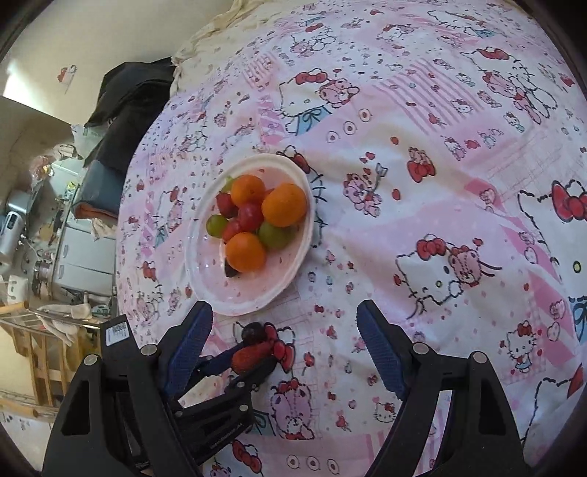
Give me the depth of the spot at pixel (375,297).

It's 16.4 centimeters away.

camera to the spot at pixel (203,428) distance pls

11.9 centimeters from the camera.

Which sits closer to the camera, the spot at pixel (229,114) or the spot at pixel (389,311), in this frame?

Should be the spot at pixel (389,311).

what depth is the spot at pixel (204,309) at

About 10.2 centimeters.

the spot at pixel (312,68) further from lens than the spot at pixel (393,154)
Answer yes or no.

yes

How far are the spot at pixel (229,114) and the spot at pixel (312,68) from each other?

approx 18.7 centimeters

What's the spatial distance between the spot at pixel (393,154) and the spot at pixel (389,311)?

Best guess: 13.6 centimeters.

